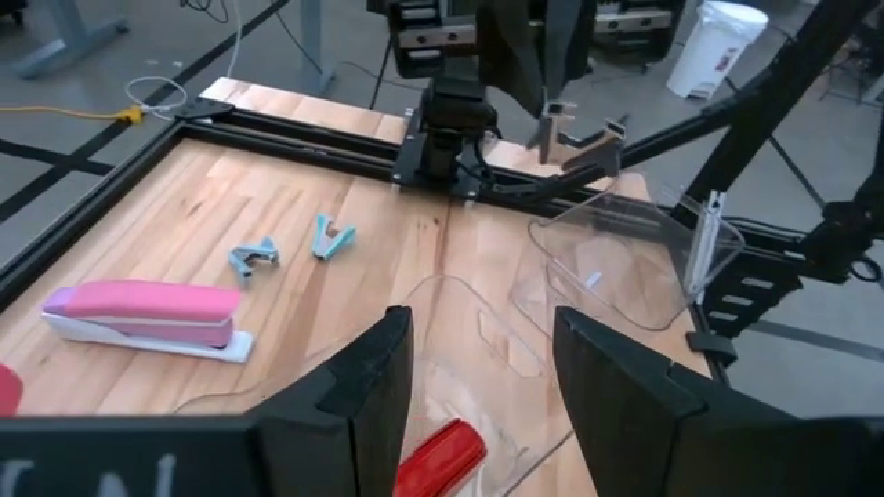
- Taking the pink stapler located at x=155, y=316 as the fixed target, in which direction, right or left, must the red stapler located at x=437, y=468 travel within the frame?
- left
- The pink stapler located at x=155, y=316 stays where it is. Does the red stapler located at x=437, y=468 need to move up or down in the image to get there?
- up
